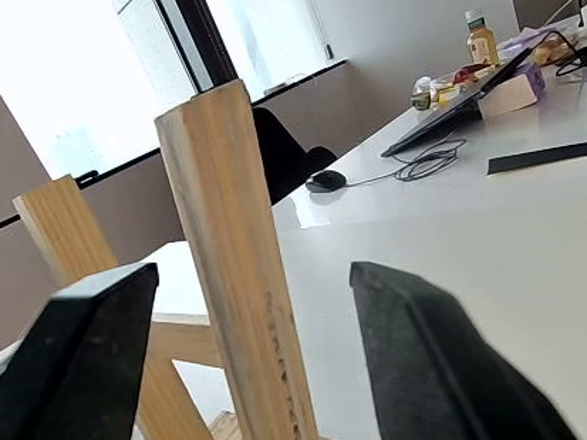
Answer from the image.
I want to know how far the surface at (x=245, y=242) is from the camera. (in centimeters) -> 16.3cm
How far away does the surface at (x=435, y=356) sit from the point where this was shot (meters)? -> 0.065m
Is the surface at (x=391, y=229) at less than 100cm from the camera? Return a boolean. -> True
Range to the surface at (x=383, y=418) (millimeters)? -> 84mm
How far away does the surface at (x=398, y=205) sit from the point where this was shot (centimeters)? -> 66.1cm
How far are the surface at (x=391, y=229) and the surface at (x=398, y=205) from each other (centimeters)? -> 8.9cm
